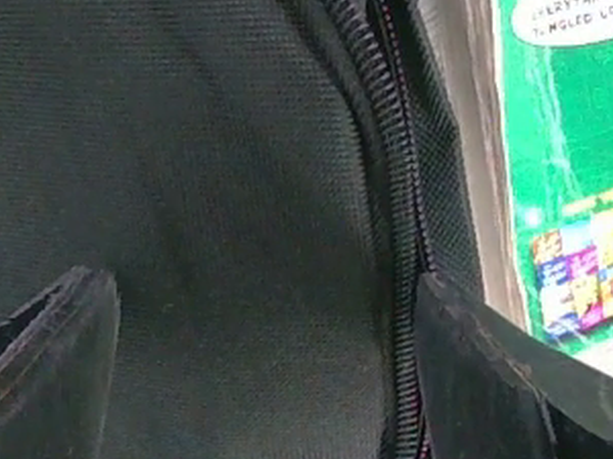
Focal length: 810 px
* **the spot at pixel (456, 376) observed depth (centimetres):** 12
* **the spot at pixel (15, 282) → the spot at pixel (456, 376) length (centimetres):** 9
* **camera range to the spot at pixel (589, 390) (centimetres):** 9
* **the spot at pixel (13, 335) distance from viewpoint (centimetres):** 11
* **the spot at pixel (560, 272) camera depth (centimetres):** 19
